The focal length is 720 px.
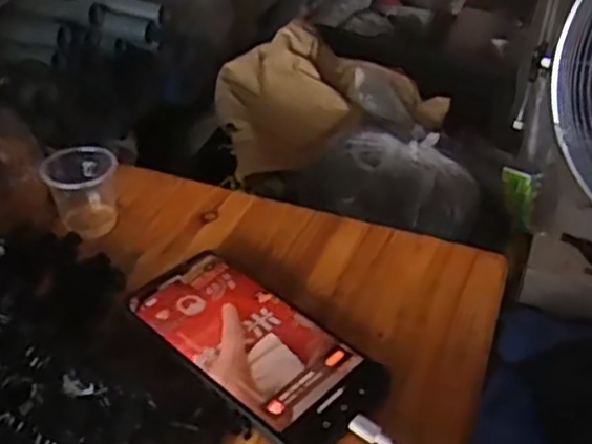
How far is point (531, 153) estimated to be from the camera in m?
0.930

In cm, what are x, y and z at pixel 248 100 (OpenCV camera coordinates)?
(-7.1, -18.4, 109.4)

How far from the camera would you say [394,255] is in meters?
0.519

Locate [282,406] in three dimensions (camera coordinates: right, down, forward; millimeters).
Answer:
(-7, 102, 404)

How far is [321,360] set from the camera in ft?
1.405

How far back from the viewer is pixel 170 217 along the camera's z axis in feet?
1.849

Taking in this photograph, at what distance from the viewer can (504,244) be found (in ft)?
2.919

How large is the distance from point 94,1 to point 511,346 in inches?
28.30

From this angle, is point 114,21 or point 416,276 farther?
point 114,21

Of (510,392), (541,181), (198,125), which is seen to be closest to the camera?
(510,392)

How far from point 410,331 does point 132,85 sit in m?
0.859

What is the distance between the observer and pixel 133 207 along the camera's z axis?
573 millimetres

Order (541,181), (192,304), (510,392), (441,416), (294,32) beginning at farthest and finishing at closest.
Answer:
(294,32) → (541,181) → (510,392) → (192,304) → (441,416)

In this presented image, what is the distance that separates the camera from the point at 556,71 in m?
0.826

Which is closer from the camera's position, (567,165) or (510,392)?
(510,392)

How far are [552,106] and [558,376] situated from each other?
38.1 centimetres

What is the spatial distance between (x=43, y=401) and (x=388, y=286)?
22.7cm

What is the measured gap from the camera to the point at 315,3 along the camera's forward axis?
2.151 meters

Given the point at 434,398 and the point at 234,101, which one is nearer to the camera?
the point at 434,398

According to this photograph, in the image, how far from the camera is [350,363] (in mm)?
425

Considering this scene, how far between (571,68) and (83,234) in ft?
1.921

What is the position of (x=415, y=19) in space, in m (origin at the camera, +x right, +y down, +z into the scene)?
(0.411, -0.700, 2.433)

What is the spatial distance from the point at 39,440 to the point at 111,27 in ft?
2.420
